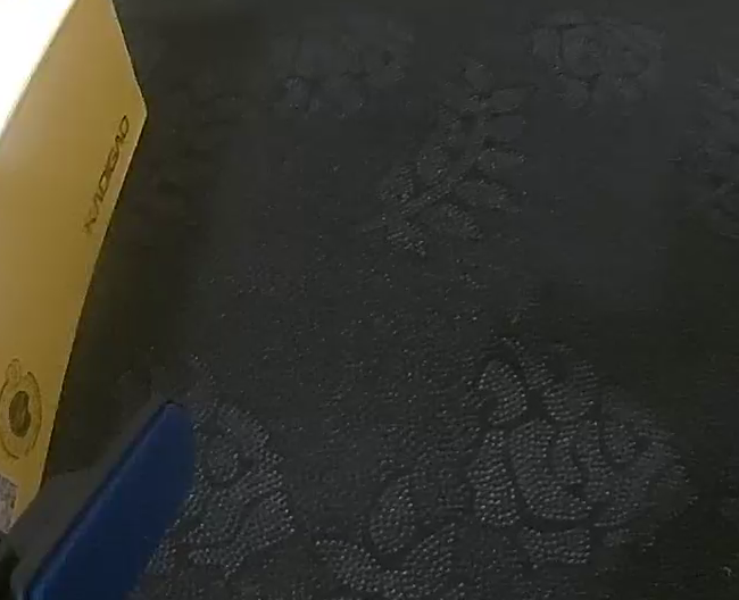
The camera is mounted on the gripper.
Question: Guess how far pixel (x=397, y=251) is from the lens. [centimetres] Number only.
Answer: 33.3

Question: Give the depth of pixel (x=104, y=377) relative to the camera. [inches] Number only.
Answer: 12.1

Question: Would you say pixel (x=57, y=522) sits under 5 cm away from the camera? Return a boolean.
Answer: False

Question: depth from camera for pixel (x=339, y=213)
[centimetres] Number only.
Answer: 34.7

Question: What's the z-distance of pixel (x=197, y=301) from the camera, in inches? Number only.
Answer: 12.8

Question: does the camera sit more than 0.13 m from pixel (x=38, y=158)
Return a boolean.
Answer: True

